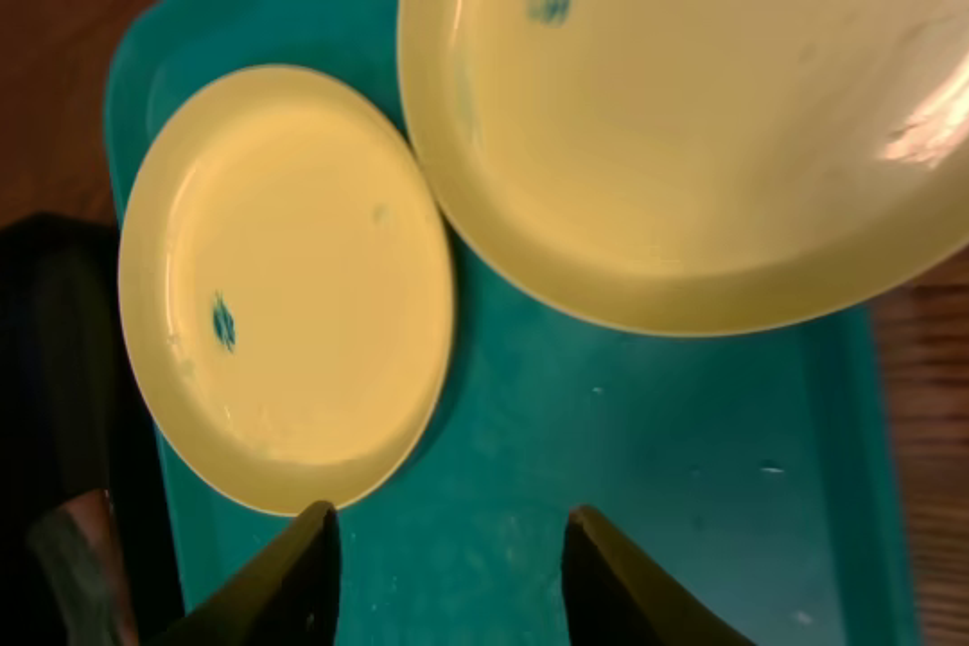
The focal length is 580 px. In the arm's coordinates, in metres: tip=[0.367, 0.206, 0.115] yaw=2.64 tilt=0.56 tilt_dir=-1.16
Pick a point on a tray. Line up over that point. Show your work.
Tray: pixel (652, 469)
Going straight down, the gripper lands at: (604, 392)
Error right in the picture ≈ 0.017 m
Error up in the picture ≈ -0.025 m
Picture right, in the arm's axes = (cos(yaw), sin(yaw)) = (cos(2.64), sin(2.64)) = (-0.877, 0.481)
Picture up, in the arm's axes = (-sin(yaw), cos(yaw)) = (-0.481, -0.877)
Move = error right × picture right + error up × picture up = 0.017 × (-0.877, 0.481) + (-0.025) × (-0.481, -0.877) = (-0.003, 0.030) m
New position = tip + move = (0.367, 0.206) + (-0.003, 0.030) = (0.364, 0.236) m
Distance to move = √((-0.003)² + 0.030²) = 0.030 m
Lined up before the move (within 0.02 m)? 0.030 ≥ 0.02, so no
